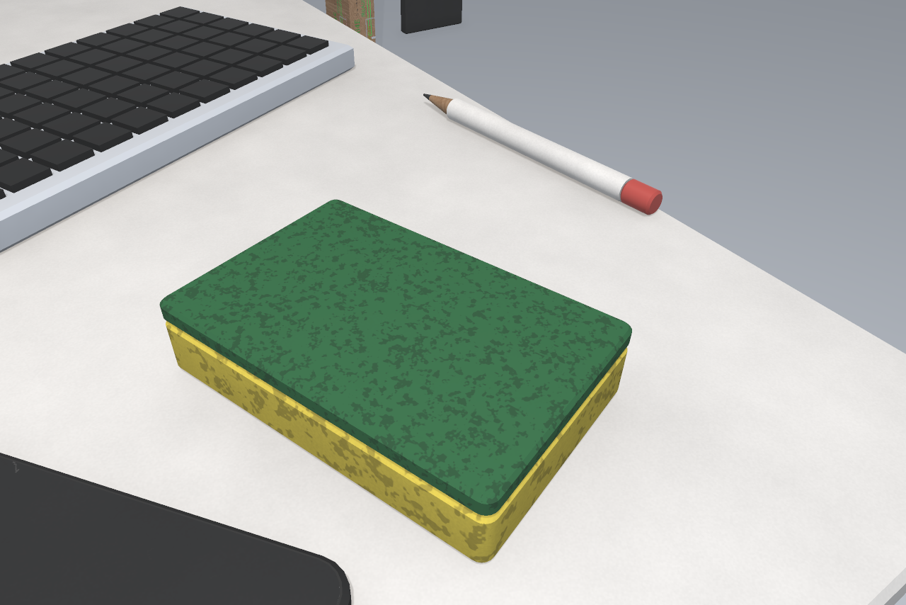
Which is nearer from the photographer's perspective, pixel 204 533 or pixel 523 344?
pixel 204 533

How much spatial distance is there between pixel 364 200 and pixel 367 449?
0.472 ft

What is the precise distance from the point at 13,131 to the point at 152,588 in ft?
0.739

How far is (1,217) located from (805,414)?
26.9 centimetres

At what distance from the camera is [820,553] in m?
0.164

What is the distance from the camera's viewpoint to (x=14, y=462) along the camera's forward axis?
6.63 inches

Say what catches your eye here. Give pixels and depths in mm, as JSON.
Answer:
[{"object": "sponge", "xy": [403, 366], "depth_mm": 173}]

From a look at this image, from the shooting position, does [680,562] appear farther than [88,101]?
No

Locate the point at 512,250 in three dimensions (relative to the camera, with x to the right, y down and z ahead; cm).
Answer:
(2.2, -1.9, 25.8)

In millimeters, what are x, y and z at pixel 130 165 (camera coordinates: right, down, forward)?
(-131, -55, 283)

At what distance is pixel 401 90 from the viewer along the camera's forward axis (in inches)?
14.69

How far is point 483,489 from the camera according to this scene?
0.145 meters

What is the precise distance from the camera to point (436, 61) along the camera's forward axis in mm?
2326

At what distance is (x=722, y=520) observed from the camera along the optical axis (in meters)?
0.170

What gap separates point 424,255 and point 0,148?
193mm

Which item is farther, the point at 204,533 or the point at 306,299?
the point at 306,299

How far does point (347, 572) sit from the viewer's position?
0.516 ft

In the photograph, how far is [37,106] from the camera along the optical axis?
0.306 m
